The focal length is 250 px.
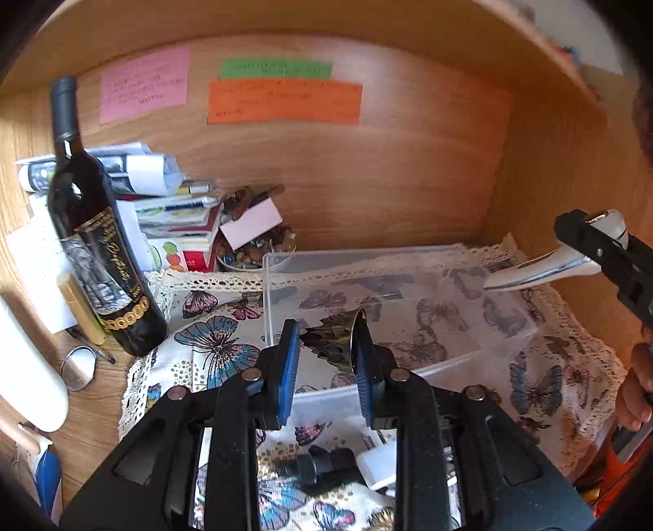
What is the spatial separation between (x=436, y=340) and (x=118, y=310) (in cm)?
33.8

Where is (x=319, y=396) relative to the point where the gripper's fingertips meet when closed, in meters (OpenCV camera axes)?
(-0.004, 0.046, 0.006)

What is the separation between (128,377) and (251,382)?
9.18 inches

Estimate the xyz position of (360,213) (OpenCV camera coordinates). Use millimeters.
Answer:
(55, -80, 396)

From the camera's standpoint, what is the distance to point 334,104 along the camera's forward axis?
28.8 centimetres

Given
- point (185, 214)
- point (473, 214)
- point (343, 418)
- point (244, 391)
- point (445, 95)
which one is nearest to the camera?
point (244, 391)

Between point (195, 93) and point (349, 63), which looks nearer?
point (195, 93)

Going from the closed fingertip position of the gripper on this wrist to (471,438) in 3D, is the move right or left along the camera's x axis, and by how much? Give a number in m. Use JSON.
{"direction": "right", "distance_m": 0.038}

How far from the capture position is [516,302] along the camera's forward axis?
31.5 cm

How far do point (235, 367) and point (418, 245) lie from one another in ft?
1.265

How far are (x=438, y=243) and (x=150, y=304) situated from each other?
494mm

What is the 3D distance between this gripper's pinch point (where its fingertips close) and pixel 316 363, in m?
0.119

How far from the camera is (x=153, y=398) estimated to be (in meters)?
0.169

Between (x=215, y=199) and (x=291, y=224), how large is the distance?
154 mm

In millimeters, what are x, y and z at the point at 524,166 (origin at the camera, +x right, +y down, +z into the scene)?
(365, -180, 327)

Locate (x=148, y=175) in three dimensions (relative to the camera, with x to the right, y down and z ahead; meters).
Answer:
(-0.166, -0.082, 0.179)

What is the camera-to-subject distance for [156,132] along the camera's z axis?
0.246m

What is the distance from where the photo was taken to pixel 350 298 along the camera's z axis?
311 millimetres

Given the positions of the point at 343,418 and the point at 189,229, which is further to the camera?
the point at 189,229

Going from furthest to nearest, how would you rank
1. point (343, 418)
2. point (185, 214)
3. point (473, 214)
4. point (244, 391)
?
point (473, 214) → point (185, 214) → point (343, 418) → point (244, 391)

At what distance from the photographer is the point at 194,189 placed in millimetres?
262

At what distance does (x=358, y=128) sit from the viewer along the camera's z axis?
31.5cm

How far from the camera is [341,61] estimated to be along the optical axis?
0.250 meters

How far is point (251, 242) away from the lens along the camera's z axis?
0.304 meters

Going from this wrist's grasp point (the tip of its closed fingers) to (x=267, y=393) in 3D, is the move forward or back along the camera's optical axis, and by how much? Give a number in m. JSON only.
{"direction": "back", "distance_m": 0.061}

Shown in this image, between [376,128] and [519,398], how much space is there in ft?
1.307

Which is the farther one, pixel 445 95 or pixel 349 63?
pixel 445 95
